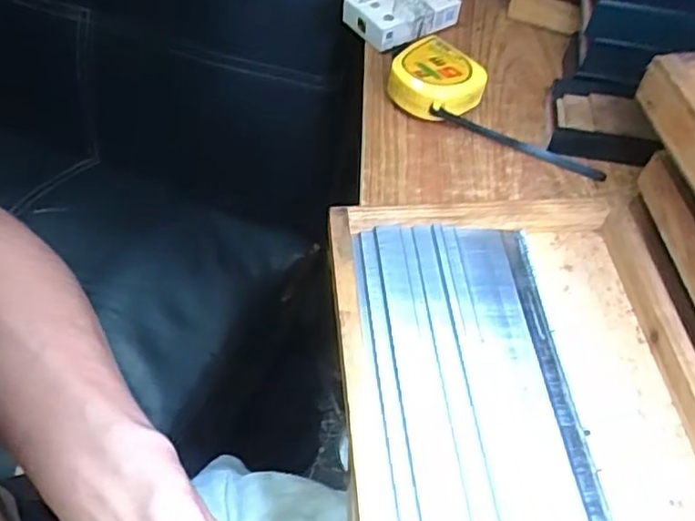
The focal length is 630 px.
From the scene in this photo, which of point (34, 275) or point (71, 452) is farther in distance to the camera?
point (34, 275)

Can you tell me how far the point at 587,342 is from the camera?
378 mm

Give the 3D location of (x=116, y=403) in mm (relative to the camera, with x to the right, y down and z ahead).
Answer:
(-114, 71, 309)

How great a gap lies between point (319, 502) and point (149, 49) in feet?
2.091

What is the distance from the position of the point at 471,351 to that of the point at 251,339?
0.536 m

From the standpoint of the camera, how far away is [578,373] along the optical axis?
364 millimetres

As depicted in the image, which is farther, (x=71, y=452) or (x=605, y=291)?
(x=605, y=291)

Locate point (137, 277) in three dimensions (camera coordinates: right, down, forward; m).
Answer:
(-0.267, 0.021, 0.801)

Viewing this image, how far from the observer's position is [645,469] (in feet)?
1.094

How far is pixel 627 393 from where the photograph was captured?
358mm

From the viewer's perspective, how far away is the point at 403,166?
1.521ft

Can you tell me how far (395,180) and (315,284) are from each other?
582 mm

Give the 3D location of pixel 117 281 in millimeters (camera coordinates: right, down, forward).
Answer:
(-290, 27, 791)

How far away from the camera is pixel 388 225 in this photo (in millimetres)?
409

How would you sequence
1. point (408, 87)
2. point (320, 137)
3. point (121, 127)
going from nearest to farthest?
point (408, 87), point (320, 137), point (121, 127)

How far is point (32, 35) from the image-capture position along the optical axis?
0.936 m

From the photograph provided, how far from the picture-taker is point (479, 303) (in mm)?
385

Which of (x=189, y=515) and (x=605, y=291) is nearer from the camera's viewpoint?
(x=189, y=515)

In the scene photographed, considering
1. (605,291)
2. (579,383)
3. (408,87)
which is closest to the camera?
(579,383)

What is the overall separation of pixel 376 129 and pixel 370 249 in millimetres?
131

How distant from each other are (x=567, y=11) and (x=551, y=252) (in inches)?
10.38

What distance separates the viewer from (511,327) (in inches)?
14.94

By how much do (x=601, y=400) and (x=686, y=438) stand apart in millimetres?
47
